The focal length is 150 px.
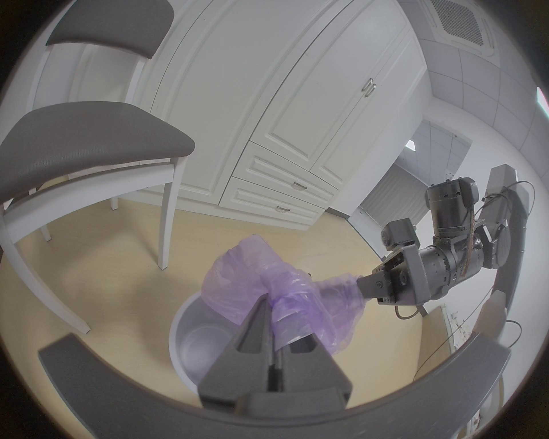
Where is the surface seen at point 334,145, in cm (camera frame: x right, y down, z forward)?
(33.8, -42.3, 75.0)

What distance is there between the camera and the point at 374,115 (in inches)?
26.43

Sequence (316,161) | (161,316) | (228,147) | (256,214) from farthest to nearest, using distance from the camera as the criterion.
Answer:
(256,214) > (316,161) > (228,147) > (161,316)

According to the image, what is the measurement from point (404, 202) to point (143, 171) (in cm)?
680.9

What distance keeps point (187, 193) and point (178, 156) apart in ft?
1.56

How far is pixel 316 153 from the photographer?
2.472 ft

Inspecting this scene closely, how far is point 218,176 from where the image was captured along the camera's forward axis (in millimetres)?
637

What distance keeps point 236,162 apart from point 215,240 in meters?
0.37

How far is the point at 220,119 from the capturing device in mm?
475

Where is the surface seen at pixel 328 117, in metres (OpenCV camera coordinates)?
(0.265, -0.507, 0.622)

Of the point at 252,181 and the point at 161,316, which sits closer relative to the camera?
the point at 161,316

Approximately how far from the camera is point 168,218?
32.1cm

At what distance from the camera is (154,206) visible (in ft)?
1.95

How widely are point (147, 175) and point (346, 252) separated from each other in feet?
5.24

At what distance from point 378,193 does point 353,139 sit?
5.63 m

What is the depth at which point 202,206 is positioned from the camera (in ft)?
2.37

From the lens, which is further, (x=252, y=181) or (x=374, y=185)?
(x=374, y=185)

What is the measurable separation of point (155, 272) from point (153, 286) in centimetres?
5.4

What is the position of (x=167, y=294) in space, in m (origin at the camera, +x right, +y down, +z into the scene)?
(-0.343, 0.238, 0.378)

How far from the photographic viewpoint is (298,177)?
2.681ft

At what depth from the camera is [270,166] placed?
0.70 m

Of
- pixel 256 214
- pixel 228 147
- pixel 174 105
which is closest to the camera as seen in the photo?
pixel 174 105

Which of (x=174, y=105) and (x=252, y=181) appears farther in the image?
(x=252, y=181)
